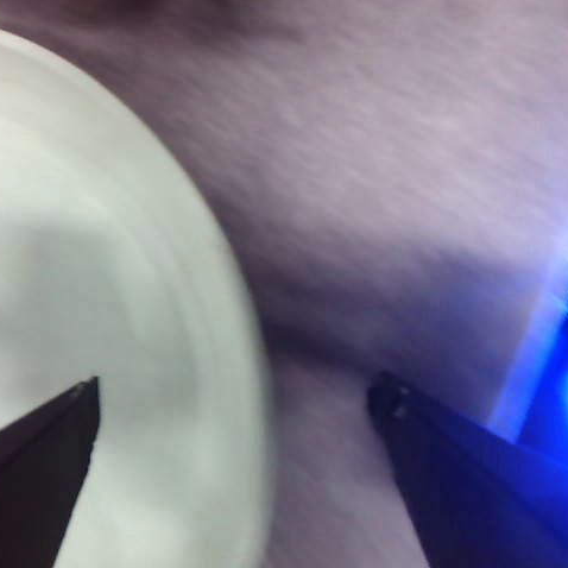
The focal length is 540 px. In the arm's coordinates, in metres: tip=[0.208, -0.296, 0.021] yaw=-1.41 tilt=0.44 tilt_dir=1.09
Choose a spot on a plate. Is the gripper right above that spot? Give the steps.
Plate: at (38, 252)
Going straight down, the gripper lands at: (257, 378)
Error right in the picture ≈ -0.064 m
Error up in the picture ≈ 0.034 m
Picture right, in the arm's axes = (cos(yaw), sin(yaw)) = (cos(-1.41), sin(-1.41)) = (0.160, -0.987)
Picture up, in the arm's axes = (-sin(yaw), cos(yaw)) = (0.987, 0.160)
Move = error right × picture right + error up × picture up = -0.064 × (0.160, -0.987) + 0.034 × (0.987, 0.160) = (0.023, 0.069) m
Target = tip + move = (0.208, -0.296) + (0.023, 0.069) = (0.231, -0.227) m
Length of the move = √(0.023² + 0.069²) = 0.073 m
Lined up (within 0.02 m)? 0.073 ≥ 0.02, so no
